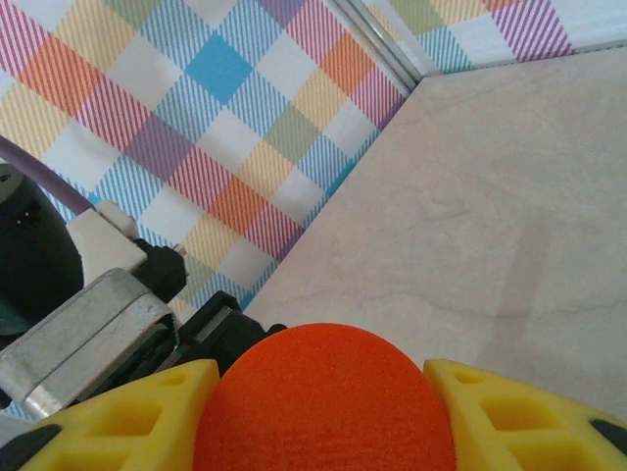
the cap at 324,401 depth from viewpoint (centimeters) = 8.4
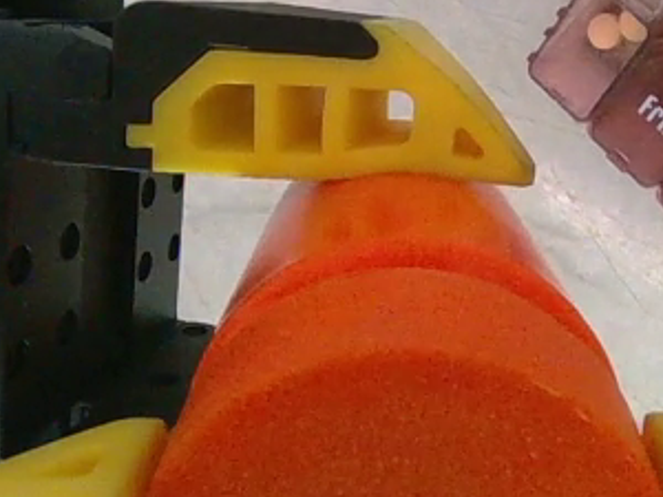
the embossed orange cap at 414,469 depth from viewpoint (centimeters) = 7.7
